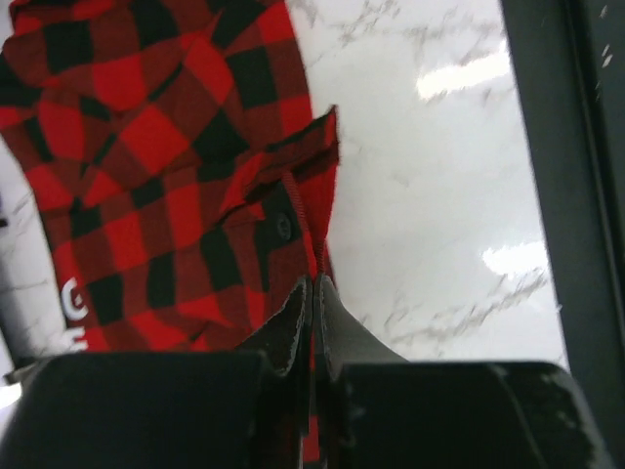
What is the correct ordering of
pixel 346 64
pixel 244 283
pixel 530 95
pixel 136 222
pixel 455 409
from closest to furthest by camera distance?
1. pixel 455 409
2. pixel 530 95
3. pixel 346 64
4. pixel 244 283
5. pixel 136 222

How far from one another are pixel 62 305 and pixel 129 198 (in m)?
0.140

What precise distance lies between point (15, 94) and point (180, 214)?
17.1cm

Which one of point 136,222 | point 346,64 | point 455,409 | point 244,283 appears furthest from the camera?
point 136,222

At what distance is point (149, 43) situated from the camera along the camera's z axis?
284mm

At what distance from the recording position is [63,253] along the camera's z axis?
341mm

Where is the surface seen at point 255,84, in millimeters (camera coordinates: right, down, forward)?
(-43, -105, 263)

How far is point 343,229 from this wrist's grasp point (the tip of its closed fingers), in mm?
131

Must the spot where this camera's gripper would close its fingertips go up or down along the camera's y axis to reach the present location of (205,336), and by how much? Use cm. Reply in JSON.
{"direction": "down", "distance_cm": 6.1}

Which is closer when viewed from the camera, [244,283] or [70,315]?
[244,283]

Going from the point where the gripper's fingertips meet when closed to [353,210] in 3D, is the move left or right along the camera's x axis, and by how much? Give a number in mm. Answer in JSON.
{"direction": "right", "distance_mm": 26}

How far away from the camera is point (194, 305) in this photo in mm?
293

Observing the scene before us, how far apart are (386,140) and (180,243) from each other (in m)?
0.174

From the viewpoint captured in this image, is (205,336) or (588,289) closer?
(588,289)

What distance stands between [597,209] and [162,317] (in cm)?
31.4

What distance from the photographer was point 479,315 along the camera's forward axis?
26.0 cm

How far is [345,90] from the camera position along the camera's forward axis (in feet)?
0.847

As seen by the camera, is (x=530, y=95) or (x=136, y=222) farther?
(x=136, y=222)

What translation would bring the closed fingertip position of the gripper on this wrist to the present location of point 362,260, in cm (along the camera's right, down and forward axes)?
(3.4, -0.1, 12.7)

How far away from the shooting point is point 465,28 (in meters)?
0.231

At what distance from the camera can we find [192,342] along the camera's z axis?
31.1cm

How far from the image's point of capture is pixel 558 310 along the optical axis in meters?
0.245

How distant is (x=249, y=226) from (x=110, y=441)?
9.49 inches

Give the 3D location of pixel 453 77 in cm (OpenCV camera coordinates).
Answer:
(8.5, -9.9, 23.8)

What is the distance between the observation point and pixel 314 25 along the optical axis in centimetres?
25.6

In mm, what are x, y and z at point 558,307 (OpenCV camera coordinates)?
(155, 46, 244)
